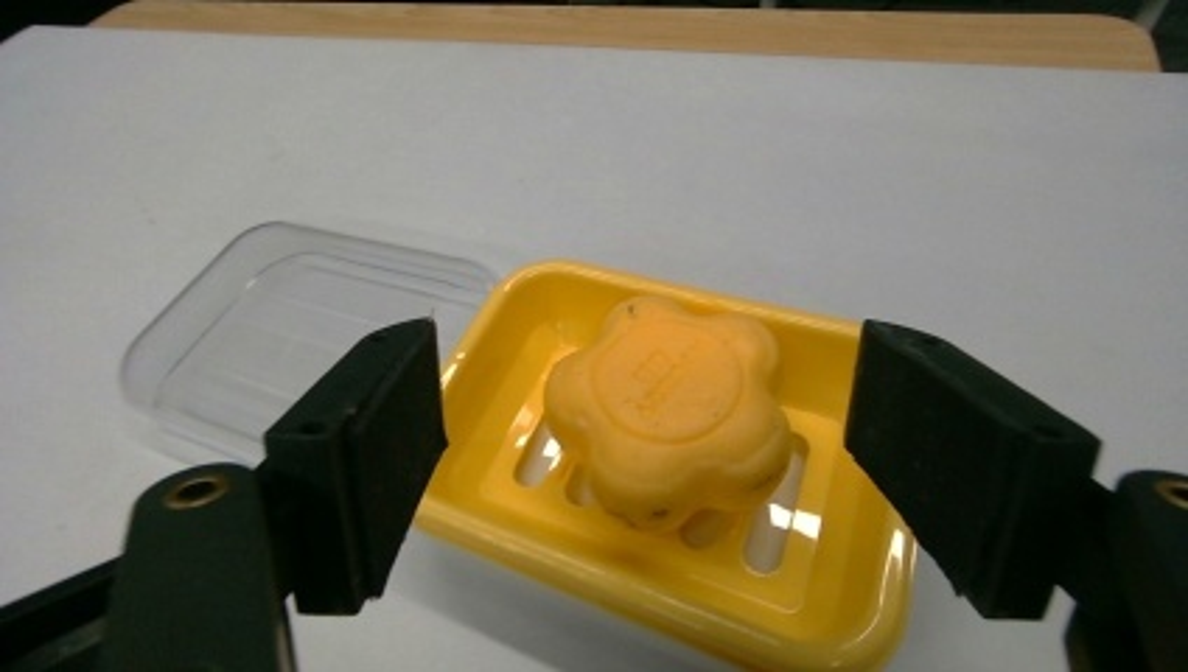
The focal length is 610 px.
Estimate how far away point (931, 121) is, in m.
0.267
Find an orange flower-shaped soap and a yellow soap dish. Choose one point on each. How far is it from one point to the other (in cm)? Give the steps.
Orange flower-shaped soap: at (668, 407), depth ≈ 14.8 cm
Yellow soap dish: at (825, 558), depth ≈ 15.7 cm
Gap in the image plane ≈ 5.8 cm
Depth gap = 15.7 − 14.8 = 0.9 cm
Distance = √(gap in the image plane² + depth gap²) = √(5.8² + 0.9²) = 5.9 cm
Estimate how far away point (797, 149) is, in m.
0.269
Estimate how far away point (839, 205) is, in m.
0.244
